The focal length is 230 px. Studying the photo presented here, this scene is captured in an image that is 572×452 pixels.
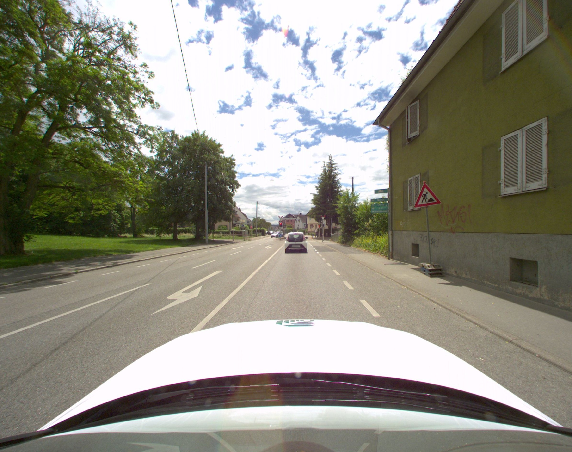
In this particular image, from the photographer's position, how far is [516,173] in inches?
191

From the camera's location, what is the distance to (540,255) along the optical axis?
437cm

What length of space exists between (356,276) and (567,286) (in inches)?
181

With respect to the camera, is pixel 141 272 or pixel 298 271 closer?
pixel 298 271

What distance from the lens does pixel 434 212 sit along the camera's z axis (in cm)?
787

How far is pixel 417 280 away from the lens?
266 inches

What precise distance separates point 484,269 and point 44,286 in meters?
12.7

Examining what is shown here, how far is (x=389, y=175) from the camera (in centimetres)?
1132

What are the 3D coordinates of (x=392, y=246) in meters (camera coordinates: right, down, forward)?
(5.25, 1.02, 11.33)

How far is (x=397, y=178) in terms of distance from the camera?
10797mm

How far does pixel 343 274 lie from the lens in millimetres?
8009

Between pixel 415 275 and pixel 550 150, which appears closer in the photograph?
pixel 550 150

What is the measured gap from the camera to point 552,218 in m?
4.17

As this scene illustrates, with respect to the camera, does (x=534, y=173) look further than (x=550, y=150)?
Yes

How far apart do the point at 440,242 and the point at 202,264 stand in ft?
32.8

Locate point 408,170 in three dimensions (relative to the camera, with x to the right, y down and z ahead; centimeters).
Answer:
(513, -227, 968)

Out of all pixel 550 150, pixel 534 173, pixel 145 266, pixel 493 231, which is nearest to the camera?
pixel 550 150

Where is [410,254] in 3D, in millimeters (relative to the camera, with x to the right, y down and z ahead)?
(5183, 1173, 9552)

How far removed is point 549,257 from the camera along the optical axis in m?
4.21

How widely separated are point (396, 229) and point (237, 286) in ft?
26.4

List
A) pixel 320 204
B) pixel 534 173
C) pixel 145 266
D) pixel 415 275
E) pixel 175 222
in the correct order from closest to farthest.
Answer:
pixel 534 173 → pixel 415 275 → pixel 145 266 → pixel 175 222 → pixel 320 204

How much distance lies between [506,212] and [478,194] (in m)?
0.97

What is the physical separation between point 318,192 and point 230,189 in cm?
2108
